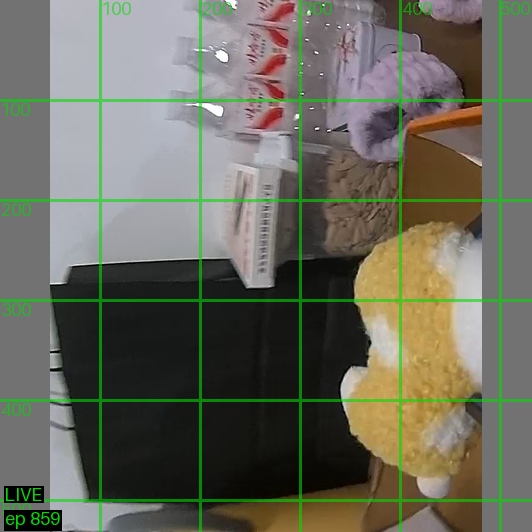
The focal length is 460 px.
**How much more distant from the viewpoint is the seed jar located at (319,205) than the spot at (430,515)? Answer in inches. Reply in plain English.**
Relative to the spot at (430,515), the seed jar located at (319,205) is further back by 3.1 inches.

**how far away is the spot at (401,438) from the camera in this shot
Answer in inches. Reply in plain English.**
The depth at the spot at (401,438) is 5.6 inches.

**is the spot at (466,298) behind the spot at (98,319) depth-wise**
No.

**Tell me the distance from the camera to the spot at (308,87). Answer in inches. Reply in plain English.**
The depth at the spot at (308,87) is 17.9 inches.

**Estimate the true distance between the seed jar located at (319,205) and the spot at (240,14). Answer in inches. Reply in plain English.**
The estimated distance from the spot at (240,14) to the seed jar located at (319,205) is 9.4 inches.

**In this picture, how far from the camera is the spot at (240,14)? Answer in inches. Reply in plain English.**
From the lens, the spot at (240,14) is about 17.4 inches away.

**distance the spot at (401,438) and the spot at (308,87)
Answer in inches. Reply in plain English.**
distance from the spot at (401,438) to the spot at (308,87) is roughly 15.7 inches

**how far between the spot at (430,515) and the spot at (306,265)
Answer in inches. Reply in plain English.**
The real-world distance between the spot at (430,515) and the spot at (306,265) is approximately 10.0 inches.

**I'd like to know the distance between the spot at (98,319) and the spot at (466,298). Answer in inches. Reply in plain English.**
The 3D distance between the spot at (98,319) and the spot at (466,298) comes to 13.6 inches.

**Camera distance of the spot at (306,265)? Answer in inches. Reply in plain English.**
Relative to the camera, the spot at (306,265) sits at a depth of 17.1 inches.

